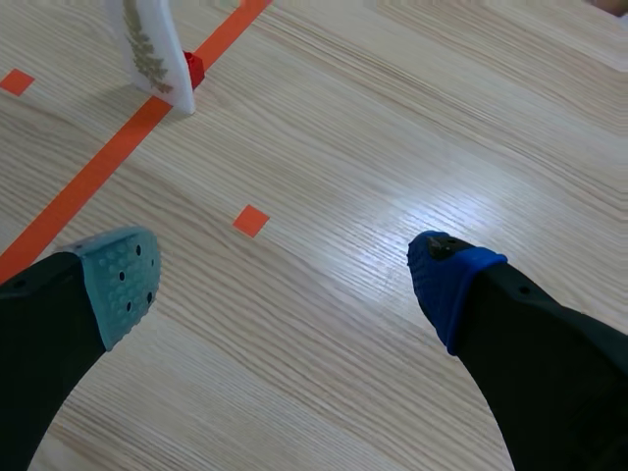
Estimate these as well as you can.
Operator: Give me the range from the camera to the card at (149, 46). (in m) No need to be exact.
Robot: About 0.26 m.
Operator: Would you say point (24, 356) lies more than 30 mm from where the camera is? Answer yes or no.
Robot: Yes.
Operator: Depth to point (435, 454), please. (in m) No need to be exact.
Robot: About 0.25 m.
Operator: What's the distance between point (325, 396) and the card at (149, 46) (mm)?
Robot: About 262 mm.
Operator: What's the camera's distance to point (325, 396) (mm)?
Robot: About 251 mm.
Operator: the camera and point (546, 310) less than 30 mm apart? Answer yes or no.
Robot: No.
